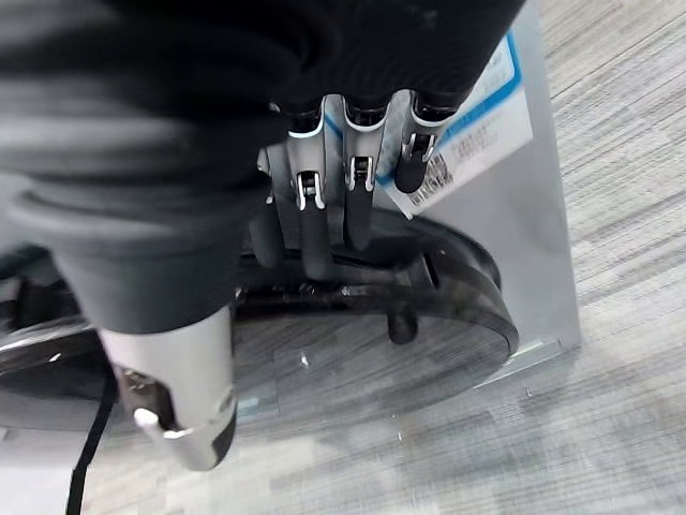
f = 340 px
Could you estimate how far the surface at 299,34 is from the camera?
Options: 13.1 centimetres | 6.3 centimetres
6.3 centimetres
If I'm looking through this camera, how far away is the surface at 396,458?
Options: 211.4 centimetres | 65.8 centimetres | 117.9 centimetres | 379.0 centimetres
65.8 centimetres
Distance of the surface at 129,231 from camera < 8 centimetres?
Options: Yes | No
Yes
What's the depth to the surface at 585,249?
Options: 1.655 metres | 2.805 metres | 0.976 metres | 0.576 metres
0.576 metres
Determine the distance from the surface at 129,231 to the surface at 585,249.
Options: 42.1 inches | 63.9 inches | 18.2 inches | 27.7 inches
27.7 inches
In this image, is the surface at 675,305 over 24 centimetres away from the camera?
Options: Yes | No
Yes
